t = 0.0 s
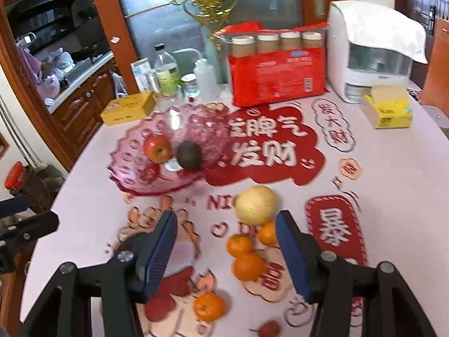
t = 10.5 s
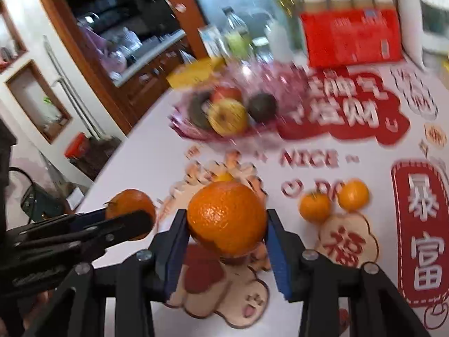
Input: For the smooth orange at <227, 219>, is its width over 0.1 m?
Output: no
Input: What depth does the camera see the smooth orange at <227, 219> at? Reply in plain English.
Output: 0.104 m.
